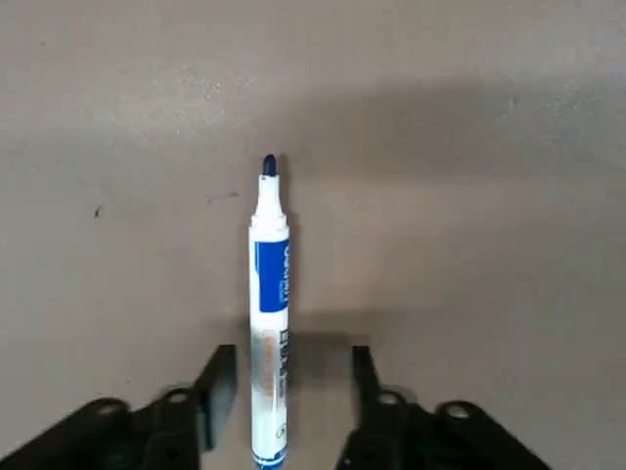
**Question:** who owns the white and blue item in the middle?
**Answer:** Can't tell who owns it from the photo.

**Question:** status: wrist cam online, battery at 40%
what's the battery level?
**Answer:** Battery is at 40%.

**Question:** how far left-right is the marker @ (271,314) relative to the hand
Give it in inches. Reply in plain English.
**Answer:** For the fingers to line up with the marker @ (271,314), the hand should shift 0.3 inches left.

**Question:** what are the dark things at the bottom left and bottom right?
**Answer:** black gripper fingers

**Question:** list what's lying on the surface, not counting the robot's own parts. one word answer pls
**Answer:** marker

